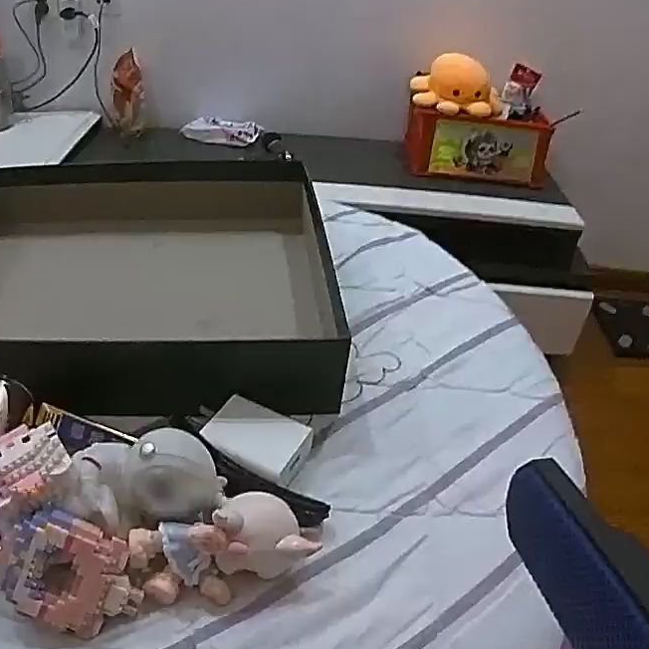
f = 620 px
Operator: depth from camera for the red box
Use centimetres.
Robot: Roughly 130.7 cm.
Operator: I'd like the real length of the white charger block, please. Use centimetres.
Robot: Roughly 5.4 cm.
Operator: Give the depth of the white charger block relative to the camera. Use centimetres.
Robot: Roughly 31.3 cm.
